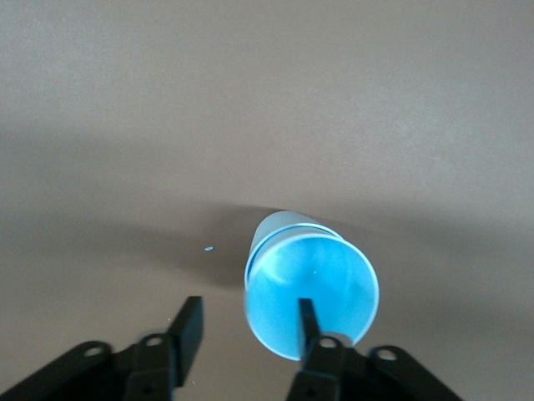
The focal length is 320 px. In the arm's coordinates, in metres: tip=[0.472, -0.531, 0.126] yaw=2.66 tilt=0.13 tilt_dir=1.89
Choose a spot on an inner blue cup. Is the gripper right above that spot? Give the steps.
Inner blue cup: at (321, 288)
Where the gripper would land: (247, 290)
Gap right in the picture ≈ 0.063 m
Gap up in the picture ≈ -0.027 m
Picture right, in the arm's axes = (cos(yaw), sin(yaw)) = (cos(2.66), sin(2.66)) = (-0.886, 0.463)
Picture up, in the arm's axes = (-sin(yaw), cos(yaw)) = (-0.463, -0.886)
Move = gap right × picture right + gap up × picture up = 0.063 × (-0.886, 0.463) + (-0.027) × (-0.463, -0.886) = (-0.043, 0.053) m
Goal = tip + move = (0.472, -0.531) + (-0.043, 0.053) = (0.429, -0.478) m
Distance to move = √((-0.043)² + 0.053²) = 0.068 m
Lined up (within 0.02 m)? 0.068 ≥ 0.02, so no
